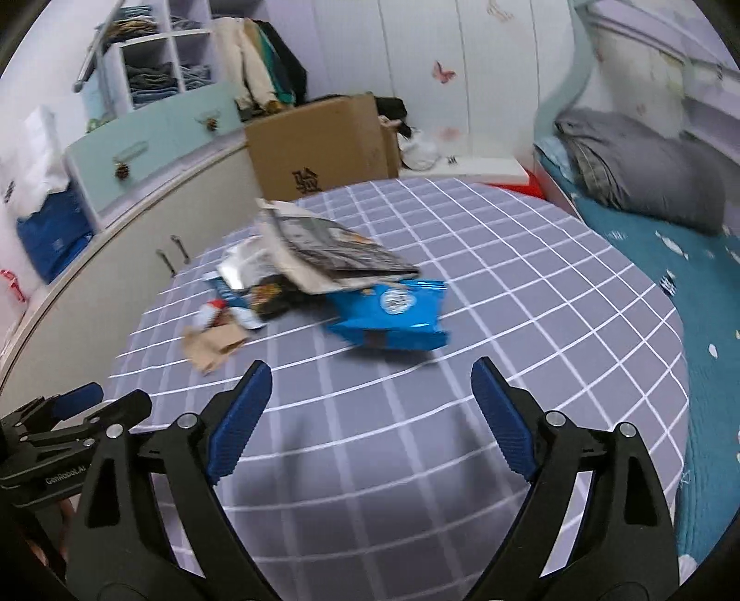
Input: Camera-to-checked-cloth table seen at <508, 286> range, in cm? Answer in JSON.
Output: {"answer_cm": 21.2}
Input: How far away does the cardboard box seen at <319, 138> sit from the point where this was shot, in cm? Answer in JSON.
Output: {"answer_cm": 87.7}
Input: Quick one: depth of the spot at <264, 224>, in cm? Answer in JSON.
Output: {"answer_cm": 22.4}
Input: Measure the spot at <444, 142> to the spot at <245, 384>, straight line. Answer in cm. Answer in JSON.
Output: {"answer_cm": 162.4}
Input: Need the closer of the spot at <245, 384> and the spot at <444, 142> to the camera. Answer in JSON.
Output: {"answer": "spot at <245, 384>"}
